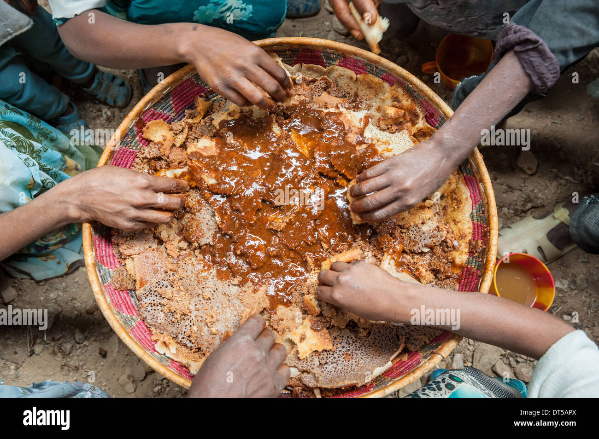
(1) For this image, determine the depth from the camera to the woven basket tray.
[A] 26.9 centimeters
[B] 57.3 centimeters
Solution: [B] 57.3 centimeters
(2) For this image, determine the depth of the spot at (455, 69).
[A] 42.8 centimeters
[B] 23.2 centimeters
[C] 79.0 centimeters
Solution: [C] 79.0 centimeters
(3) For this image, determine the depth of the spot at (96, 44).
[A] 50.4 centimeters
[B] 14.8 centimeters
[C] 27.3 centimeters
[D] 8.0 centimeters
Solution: [A] 50.4 centimeters
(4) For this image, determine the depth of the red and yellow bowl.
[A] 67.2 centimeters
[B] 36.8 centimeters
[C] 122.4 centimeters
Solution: [A] 67.2 centimeters
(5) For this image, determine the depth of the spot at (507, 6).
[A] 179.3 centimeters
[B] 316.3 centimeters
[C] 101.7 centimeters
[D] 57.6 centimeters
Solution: [D] 57.6 centimeters
